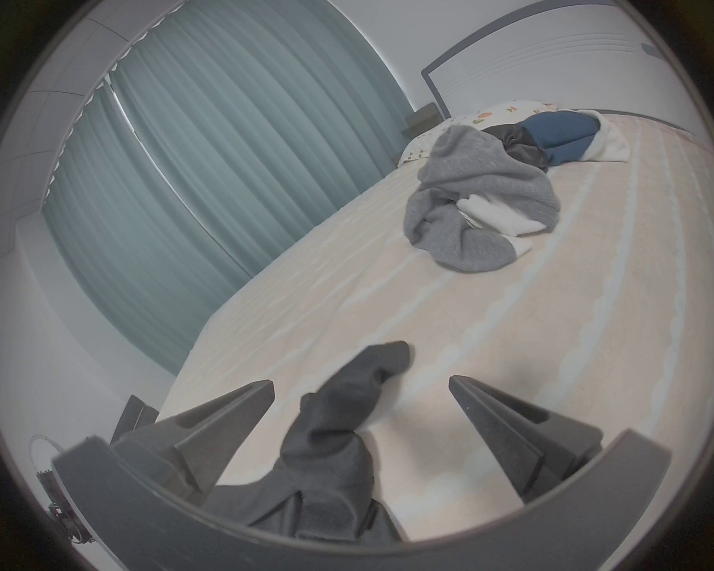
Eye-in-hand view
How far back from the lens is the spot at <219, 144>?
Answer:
88.8cm
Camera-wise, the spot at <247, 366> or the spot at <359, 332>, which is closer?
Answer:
The spot at <359, 332>
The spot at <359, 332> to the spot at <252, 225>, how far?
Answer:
128.6cm
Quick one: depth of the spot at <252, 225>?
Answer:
118.2cm
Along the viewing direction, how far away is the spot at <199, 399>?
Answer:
33.5cm
